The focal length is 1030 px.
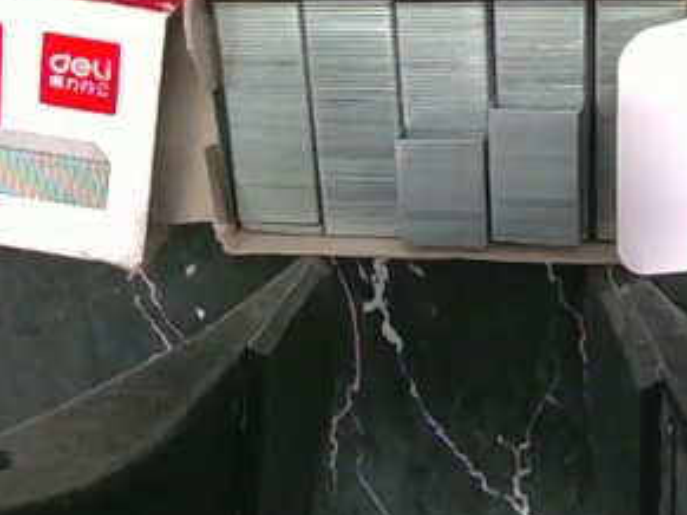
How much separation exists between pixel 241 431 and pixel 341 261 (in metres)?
0.065

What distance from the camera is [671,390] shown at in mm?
91

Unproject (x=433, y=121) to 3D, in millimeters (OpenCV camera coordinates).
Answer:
(12, -18, 139)

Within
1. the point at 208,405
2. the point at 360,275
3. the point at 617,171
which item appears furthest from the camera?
the point at 360,275

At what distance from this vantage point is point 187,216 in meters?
0.153

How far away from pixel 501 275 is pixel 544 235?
0.018m

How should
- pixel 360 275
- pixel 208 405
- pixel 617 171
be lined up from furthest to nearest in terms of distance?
pixel 360 275 > pixel 617 171 > pixel 208 405

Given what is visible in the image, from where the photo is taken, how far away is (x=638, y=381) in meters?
0.095

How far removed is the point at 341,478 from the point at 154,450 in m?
0.100

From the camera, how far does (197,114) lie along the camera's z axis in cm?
14.6

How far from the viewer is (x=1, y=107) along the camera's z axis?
143 millimetres

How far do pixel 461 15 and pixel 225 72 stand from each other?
1.36 inches

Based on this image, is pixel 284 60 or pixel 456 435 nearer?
pixel 284 60

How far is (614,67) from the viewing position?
0.425ft

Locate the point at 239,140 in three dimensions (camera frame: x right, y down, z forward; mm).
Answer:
(-14, -17, 149)

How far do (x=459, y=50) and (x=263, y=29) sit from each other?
0.027m

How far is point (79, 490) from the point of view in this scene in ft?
0.235

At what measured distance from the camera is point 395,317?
0.165 meters

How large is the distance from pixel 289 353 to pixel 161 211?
1.59 inches

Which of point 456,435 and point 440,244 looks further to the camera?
point 456,435

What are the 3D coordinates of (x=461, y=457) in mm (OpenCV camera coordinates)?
(20, 33, 173)

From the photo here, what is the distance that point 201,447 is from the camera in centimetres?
8.8
